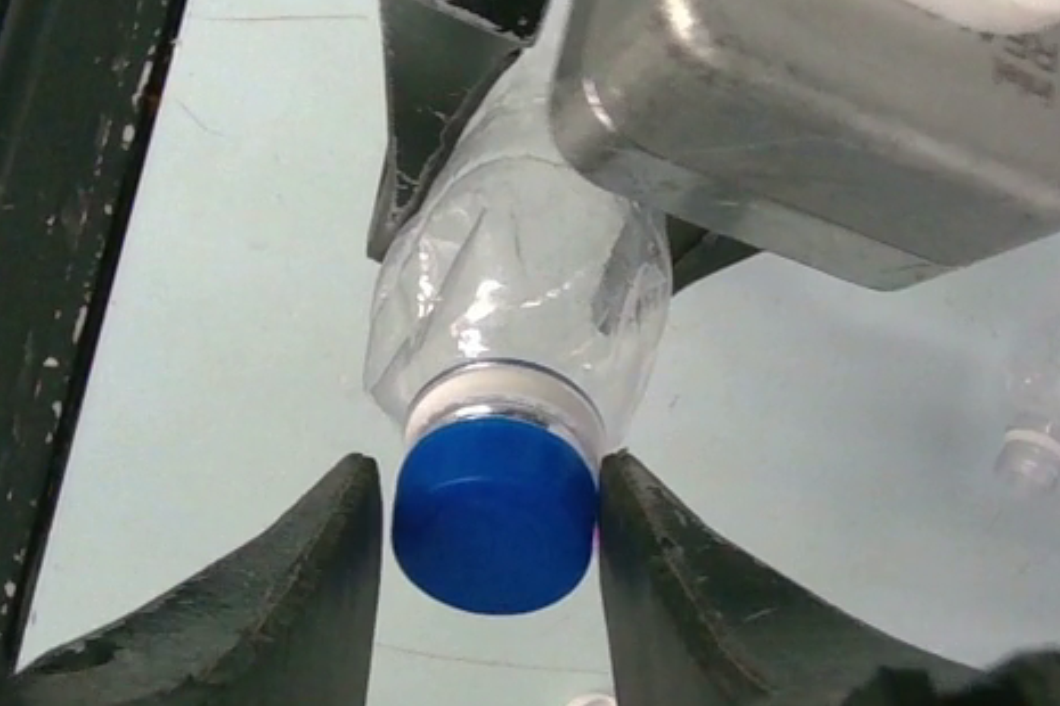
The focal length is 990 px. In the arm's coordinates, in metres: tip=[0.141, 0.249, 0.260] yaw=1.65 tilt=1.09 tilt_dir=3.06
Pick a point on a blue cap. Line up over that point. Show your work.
Blue cap: at (498, 515)
Where the gripper would land: (484, 474)
Error right in the picture ~ -0.003 m
Error up in the picture ~ -0.006 m
Picture right, in the arm's axes = (cos(yaw), sin(yaw)) = (cos(1.65), sin(1.65)) = (-0.079, 0.997)
Picture up, in the arm's axes = (-sin(yaw), cos(yaw)) = (-0.997, -0.079)
Move = error right * picture right + error up * picture up = -0.003 * (-0.079, 0.997) + (-0.006) * (-0.997, -0.079) = (0.006, -0.003) m
New position = tip + move = (0.141, 0.249) + (0.006, -0.003) = (0.147, 0.246) m
Length of the move = sqrt(0.006**2 + (-0.003)**2) = 0.007 m
Lined up already (within 0.02 m)? 0.007 < 0.02, so yes
